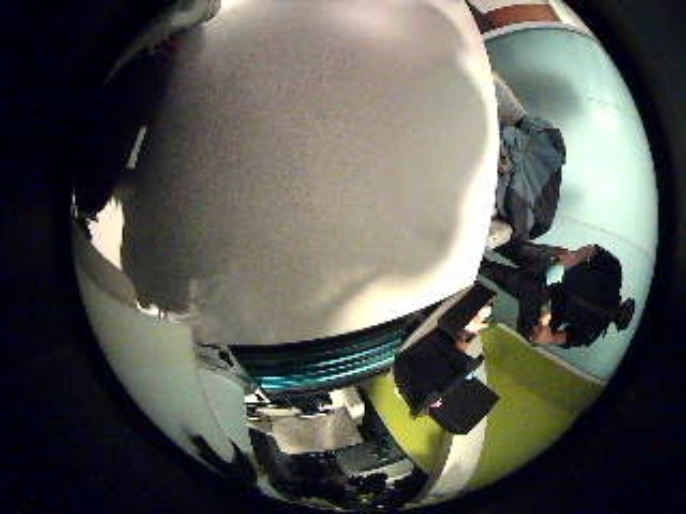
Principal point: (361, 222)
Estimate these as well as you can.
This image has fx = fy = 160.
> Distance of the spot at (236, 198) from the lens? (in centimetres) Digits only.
6.6
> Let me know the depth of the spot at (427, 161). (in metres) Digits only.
0.109
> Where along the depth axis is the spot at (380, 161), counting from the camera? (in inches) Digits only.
3.7
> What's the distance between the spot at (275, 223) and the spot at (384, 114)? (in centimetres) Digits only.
9.0
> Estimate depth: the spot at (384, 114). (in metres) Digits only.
0.088
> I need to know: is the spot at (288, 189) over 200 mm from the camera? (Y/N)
N
